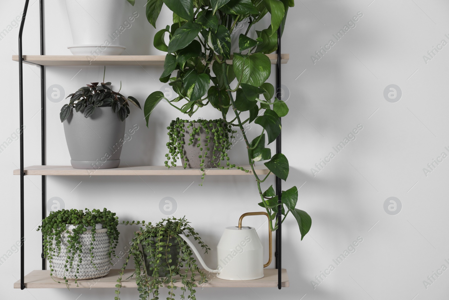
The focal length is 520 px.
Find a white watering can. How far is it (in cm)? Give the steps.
Location: (238, 252)
Opposite edges: (201, 263), (270, 243)
Size in the image = √((270 − 201)² + (263 − 243)²) = 72 px
True size ≈ 17.8 cm
Distance = focal length × true size / size in the image = 520 × 17.8 / 72 = 128.6 cm
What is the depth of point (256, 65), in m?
1.17
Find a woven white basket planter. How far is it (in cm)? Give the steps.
Location: (86, 257)
Opposite edges: (52, 273), (110, 244)
Size in the image = √((110 − 52)² + (273 − 244)²) = 65 px
True size ≈ 15.6 cm
Distance = focal length × true size / size in the image = 520 × 15.6 / 65 = 124.8 cm
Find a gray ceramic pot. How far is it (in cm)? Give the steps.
Location: (94, 139)
Opposite edges: (95, 108), (98, 168)
Size in the image = √((98 − 95)² + (168 − 108)²) = 60 px
True size ≈ 14.5 cm
Distance = focal length × true size / size in the image = 520 × 14.5 / 60 = 125.7 cm
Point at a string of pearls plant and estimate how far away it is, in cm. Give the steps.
Location: (75, 234)
Opposite edges: (44, 246), (118, 221)
Size in the image = √((118 − 44)² + (246 − 221)²) = 78 px
True size ≈ 18.8 cm
Distance = focal length × true size / size in the image = 520 × 18.8 / 78 = 125.3 cm
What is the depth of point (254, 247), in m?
1.27
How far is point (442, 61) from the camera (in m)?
1.40
